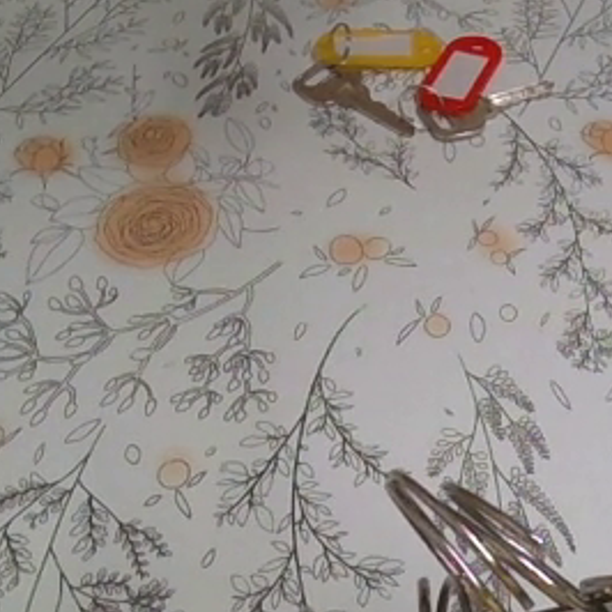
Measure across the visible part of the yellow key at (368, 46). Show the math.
Physical size: about 5.0 cm
Endpoints: (314, 46), (442, 46)
Size in the image = 442 - 314 = 128 px
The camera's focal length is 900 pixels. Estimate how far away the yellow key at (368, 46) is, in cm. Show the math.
Distance from the camera = focal length * physical size / size in the image = 900 * 5.0 / 128 = 35.2 cm
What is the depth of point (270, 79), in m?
0.340
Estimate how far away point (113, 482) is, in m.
0.246
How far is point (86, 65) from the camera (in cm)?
34.4
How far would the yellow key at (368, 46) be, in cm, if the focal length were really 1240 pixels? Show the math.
Distance from the camera = focal length * physical size / size in the image = 1240 * 5.0 / 128 = 48.4 cm
